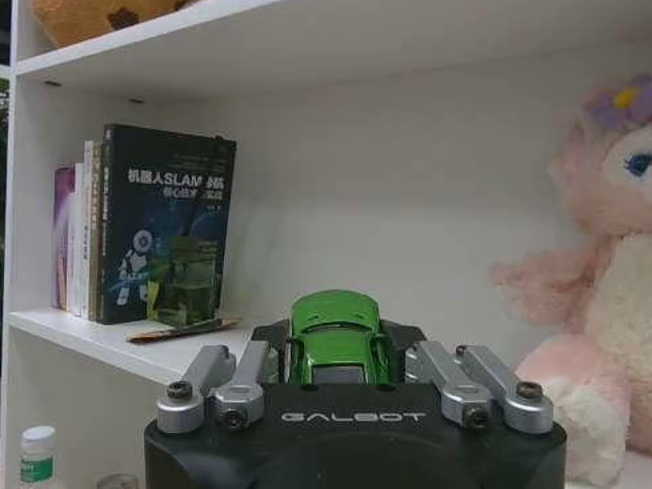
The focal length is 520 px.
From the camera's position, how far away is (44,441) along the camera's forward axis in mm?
665

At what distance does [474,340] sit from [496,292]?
2.32 inches

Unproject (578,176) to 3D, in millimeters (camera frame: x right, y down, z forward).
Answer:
(202, -55, 423)

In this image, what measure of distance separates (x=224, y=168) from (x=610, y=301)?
0.55m

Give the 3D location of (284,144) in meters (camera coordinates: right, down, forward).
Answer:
(-0.058, -0.139, 0.723)

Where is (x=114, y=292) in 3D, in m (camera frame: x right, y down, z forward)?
(-0.274, 0.062, 0.672)

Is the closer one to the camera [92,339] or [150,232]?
[92,339]

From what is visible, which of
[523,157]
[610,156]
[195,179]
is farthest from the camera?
[195,179]

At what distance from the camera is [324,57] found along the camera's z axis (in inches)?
21.95

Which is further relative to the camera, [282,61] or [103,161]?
[103,161]

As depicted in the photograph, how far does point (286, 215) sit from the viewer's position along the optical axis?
728mm

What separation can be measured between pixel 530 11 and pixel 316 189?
1.150 ft

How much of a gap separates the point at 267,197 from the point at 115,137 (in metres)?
0.22

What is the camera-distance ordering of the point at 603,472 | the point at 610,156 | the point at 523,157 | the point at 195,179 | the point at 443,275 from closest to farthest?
the point at 603,472 < the point at 610,156 < the point at 523,157 < the point at 443,275 < the point at 195,179

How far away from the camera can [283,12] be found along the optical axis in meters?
0.43

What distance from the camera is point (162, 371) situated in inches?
20.18

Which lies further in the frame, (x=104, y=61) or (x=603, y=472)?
(x=104, y=61)

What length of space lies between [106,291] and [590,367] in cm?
55.6

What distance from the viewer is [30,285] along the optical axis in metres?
0.74

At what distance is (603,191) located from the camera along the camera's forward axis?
398mm

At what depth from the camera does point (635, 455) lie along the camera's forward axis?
1.177 feet

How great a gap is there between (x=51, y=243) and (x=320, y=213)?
0.40 meters

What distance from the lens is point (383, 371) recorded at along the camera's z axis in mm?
187
